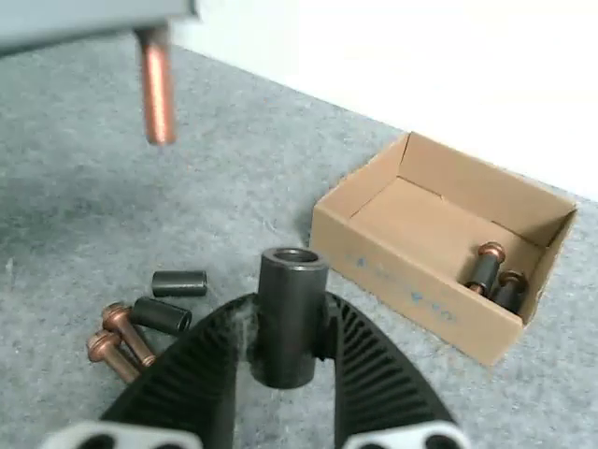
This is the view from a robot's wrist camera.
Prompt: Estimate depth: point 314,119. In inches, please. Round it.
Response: Around 20 in.

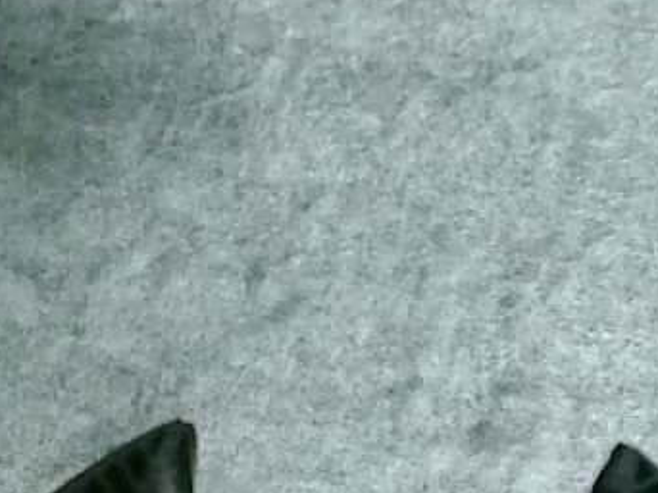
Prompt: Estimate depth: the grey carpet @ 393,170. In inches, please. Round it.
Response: Around 9 in.

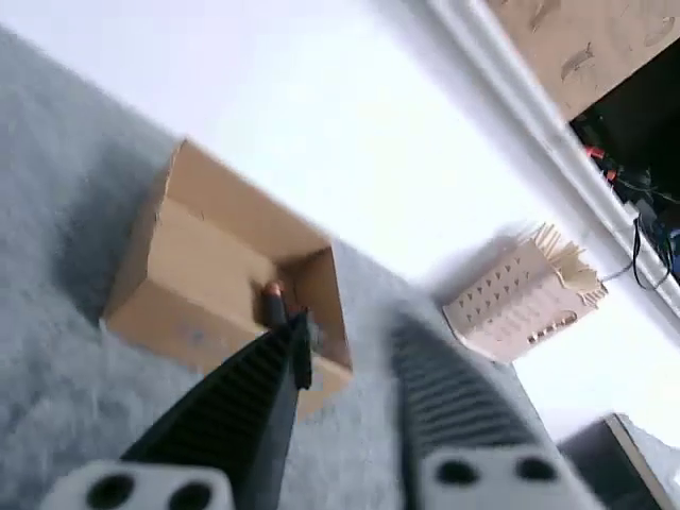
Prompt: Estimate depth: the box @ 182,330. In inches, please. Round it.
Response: Around 10 in.

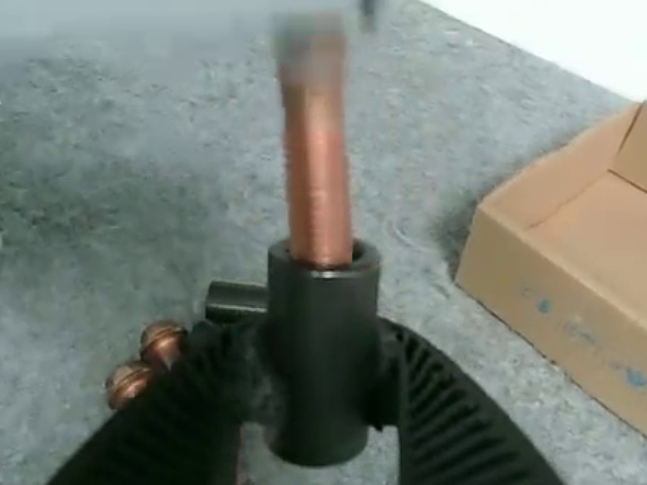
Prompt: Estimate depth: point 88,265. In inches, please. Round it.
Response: Around 12 in.

